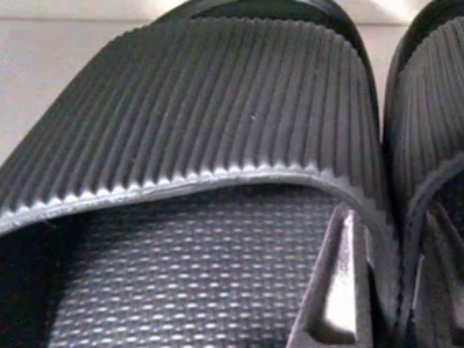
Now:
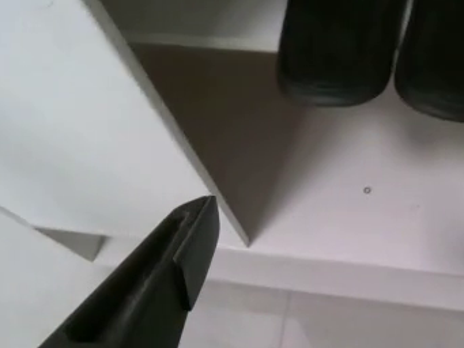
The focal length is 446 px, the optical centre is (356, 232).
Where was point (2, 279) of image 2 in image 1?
out of view
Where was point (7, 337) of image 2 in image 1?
out of view
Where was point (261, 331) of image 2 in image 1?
out of view
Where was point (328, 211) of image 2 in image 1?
out of view
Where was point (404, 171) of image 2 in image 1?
out of view
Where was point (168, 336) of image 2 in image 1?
on the gripper
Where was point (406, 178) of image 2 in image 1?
out of view
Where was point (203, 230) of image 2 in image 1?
on the gripper
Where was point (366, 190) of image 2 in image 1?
out of view
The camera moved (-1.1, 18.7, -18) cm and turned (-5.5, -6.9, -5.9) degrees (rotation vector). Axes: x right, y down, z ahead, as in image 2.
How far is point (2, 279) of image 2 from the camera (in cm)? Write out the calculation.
In image 1: out of view, so can't triangulate
Depth by eye ≈ 57.3 cm
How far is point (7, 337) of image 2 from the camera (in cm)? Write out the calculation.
In image 1: out of view, so can't triangulate
Depth by eye ≈ 54.3 cm
